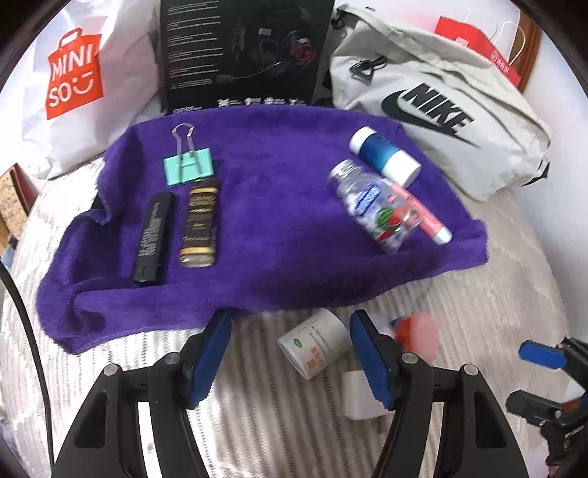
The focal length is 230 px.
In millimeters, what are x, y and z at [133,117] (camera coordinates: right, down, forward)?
(-198, -174, 194)

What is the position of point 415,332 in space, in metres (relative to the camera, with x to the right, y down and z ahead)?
(0.071, 0.044, 0.108)

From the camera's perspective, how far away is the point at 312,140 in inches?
9.19

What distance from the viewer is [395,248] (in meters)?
0.156

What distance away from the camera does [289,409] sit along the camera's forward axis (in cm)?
10.8

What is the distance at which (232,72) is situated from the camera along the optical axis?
211 mm

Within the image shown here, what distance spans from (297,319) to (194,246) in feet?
0.264

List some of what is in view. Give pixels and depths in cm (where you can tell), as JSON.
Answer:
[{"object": "black headset box", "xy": [243, 55]}, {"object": "brown-gold lighter", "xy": [200, 224], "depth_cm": 14.7}, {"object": "grey Nike bag", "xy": [434, 110], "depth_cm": 19.8}, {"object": "white jar", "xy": [314, 348], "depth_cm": 10.5}, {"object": "blue-white bottle", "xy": [384, 156], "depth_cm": 19.6}, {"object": "clear bottle", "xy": [371, 208]}]

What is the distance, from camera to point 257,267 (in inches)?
5.75

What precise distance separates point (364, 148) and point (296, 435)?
0.829ft

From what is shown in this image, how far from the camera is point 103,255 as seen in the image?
0.119 metres

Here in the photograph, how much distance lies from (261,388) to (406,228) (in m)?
0.143

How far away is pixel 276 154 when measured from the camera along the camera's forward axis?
0.211 metres

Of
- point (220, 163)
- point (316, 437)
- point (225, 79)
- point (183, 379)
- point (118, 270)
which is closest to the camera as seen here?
point (183, 379)

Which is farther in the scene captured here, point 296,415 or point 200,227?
point 200,227

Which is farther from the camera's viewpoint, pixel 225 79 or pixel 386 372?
pixel 225 79

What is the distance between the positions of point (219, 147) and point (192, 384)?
21.6cm

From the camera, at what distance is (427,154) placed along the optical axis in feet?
0.826
